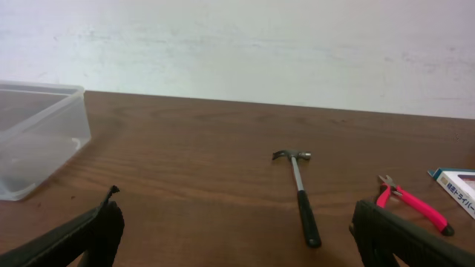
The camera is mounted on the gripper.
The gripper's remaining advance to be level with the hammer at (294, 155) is 28.7 centimeters.
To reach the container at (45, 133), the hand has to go left.
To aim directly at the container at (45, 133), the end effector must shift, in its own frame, down.
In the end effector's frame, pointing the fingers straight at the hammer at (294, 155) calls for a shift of 9.9 centimeters to the right and 13.5 centimeters down.
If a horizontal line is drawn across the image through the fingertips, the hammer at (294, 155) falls above it.
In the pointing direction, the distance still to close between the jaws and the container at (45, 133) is 22.3 centimeters.
